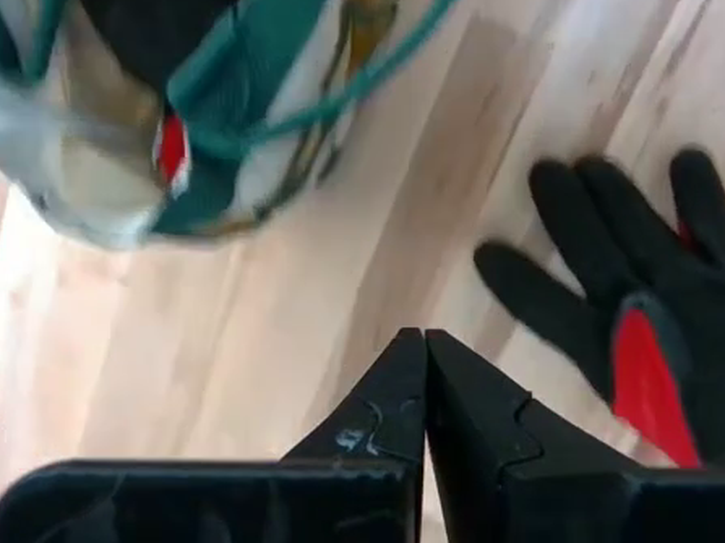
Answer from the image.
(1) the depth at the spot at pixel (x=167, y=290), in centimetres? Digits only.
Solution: 32.3
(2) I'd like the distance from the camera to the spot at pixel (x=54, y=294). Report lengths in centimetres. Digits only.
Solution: 33.8
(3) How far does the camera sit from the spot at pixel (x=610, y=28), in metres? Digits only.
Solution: 0.255
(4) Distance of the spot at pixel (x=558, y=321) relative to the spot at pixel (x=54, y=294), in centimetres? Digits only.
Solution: 30.6
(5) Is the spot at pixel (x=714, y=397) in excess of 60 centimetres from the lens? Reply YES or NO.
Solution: NO
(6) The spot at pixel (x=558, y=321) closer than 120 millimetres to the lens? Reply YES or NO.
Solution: NO
